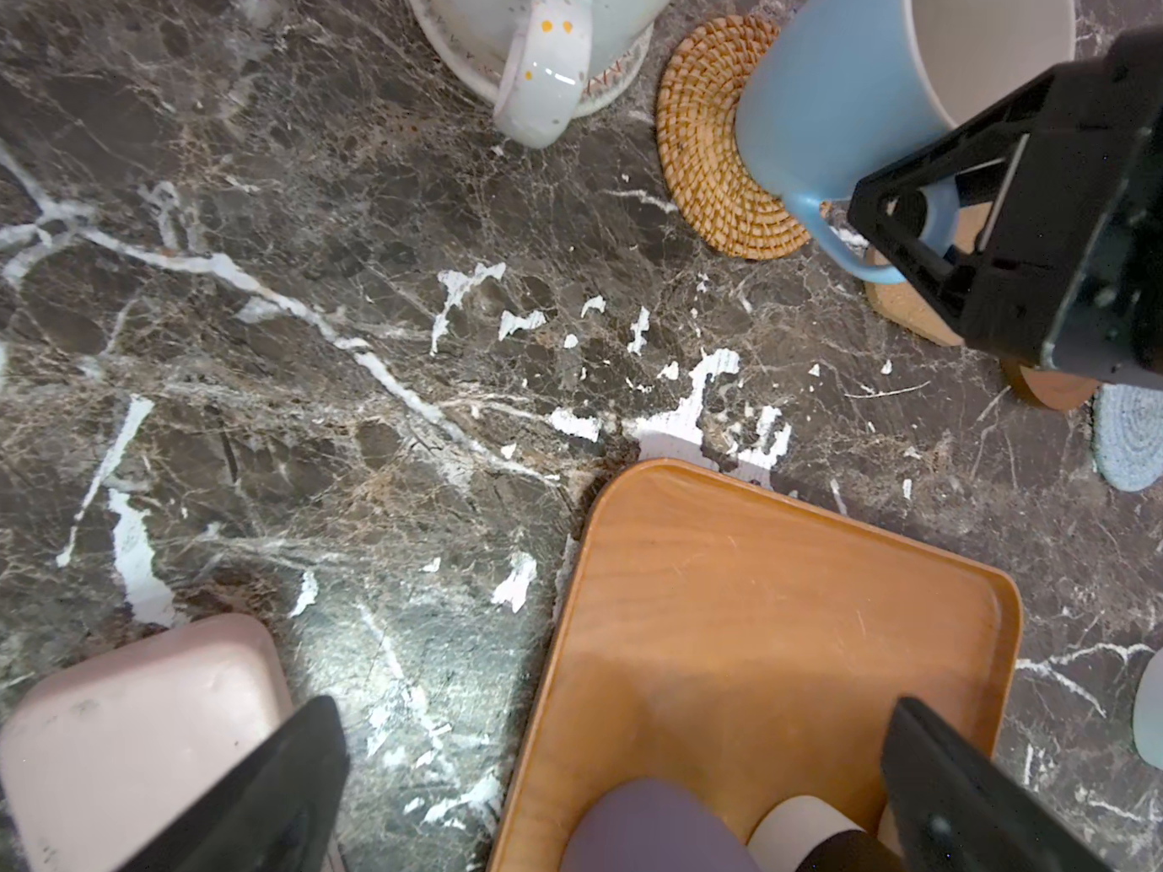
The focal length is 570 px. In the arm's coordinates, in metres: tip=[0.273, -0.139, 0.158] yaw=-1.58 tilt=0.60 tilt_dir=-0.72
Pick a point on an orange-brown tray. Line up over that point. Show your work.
Orange-brown tray: pixel (756, 619)
Going straight down, the gripper lands at: (452, 530)
Error right in the picture ≈ 0.151 m
Error up in the picture ≈ -0.057 m
Picture right, in the arm's axes = (cos(yaw), sin(yaw)) = (cos(-1.58), sin(-1.58)) = (-0.009, -1.000)
Picture up, in the arm's axes = (-sin(yaw), cos(yaw)) = (1.000, -0.009)
Move = error right · picture right + error up · picture up = 0.151 · (-0.009, -1.000) + (-0.057) · (1.000, -0.009) = (-0.058, -0.150) m
Target = tip + move = (0.273, -0.139) + (-0.058, -0.150) = (0.215, -0.289) m
Length of the move = √((-0.058)² + (-0.150)²) = 0.161 m
Lined up already (within 0.02 m)? 0.161 ≥ 0.02, so no
